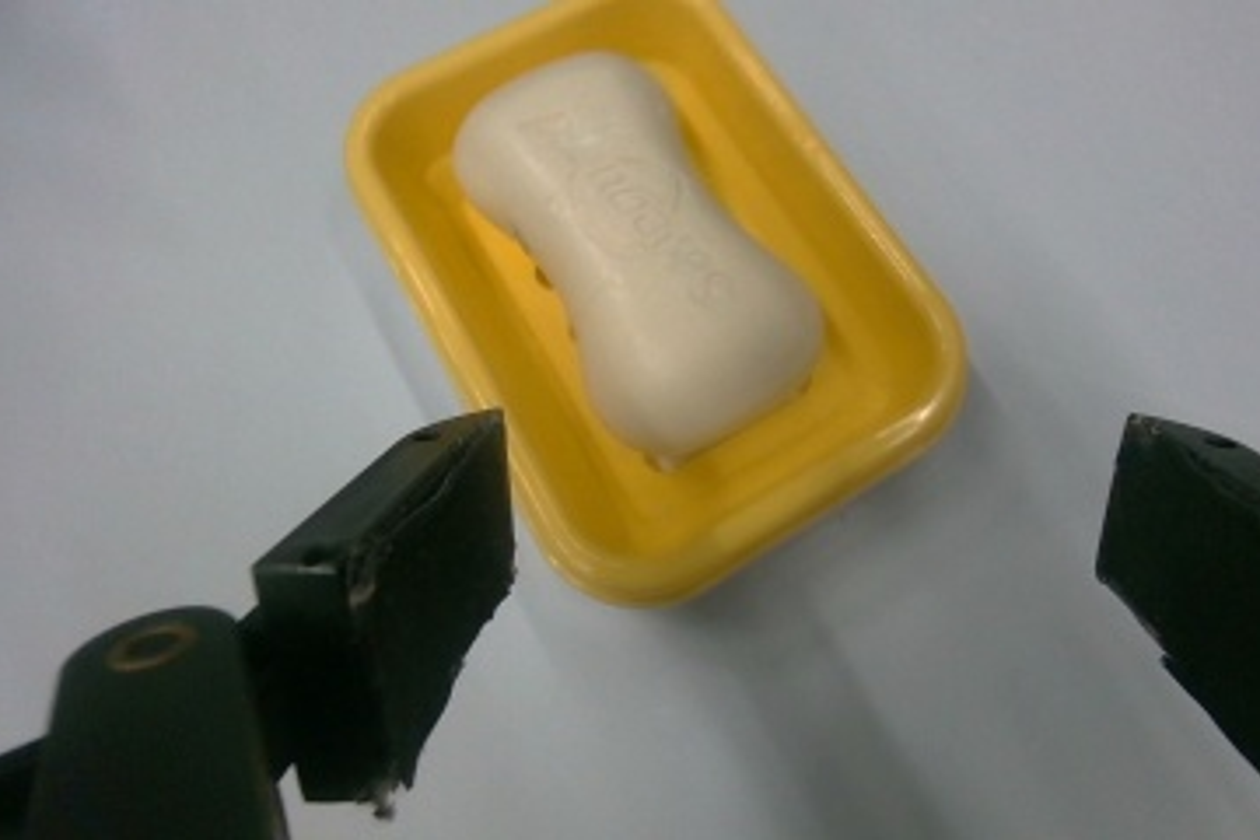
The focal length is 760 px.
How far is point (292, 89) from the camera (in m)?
0.211
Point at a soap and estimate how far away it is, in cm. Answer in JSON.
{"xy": [638, 246], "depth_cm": 15.1}
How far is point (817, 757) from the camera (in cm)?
16.5
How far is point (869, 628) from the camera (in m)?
0.173
